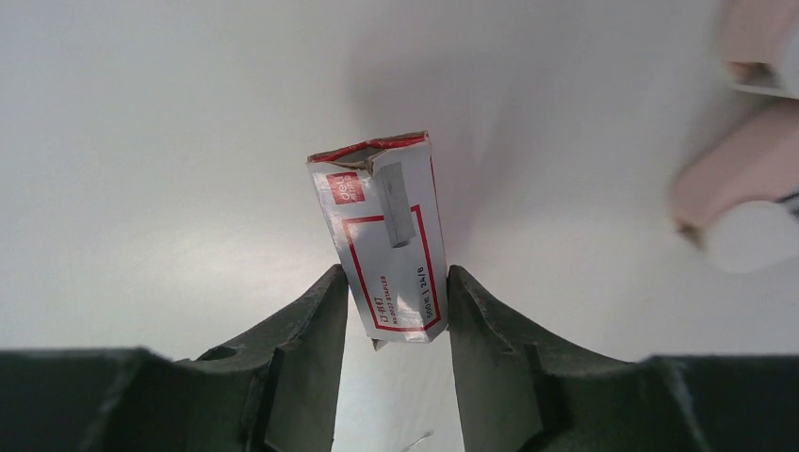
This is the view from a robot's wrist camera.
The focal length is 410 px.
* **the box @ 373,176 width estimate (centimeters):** 3
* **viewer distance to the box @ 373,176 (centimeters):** 11
